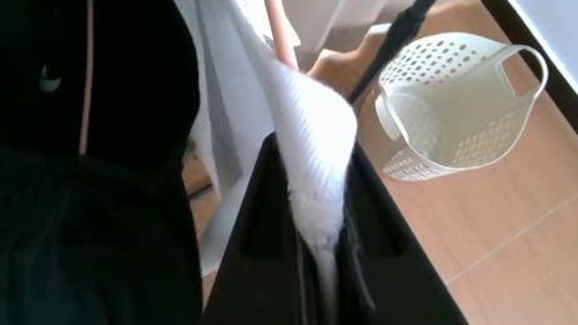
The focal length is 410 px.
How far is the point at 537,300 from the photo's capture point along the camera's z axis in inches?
48.69

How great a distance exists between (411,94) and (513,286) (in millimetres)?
675

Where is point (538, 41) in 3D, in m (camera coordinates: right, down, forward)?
(0.839, -0.407, 1.363)

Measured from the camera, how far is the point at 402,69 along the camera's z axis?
121.0 centimetres

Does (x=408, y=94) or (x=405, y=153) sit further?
(x=408, y=94)

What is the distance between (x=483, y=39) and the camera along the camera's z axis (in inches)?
42.43

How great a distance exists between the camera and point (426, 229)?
4.184ft

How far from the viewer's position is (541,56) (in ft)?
4.217

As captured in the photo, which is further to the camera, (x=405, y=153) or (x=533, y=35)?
(x=533, y=35)

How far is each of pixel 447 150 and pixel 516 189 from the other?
29.6 centimetres

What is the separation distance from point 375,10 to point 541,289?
3.200 feet

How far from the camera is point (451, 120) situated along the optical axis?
128.8 cm

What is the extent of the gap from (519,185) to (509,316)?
41.5cm

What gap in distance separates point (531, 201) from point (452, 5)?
0.738 meters

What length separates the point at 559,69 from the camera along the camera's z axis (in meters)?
1.346

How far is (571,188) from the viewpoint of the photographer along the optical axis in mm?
1353

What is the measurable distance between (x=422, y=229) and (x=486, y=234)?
0.671ft

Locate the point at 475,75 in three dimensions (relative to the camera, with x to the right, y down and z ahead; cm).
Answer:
(53.6, -25.2, 117.1)

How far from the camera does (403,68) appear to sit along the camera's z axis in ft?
3.934

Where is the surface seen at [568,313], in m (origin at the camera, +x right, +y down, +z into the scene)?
(0.838, 0.451, 1.232)
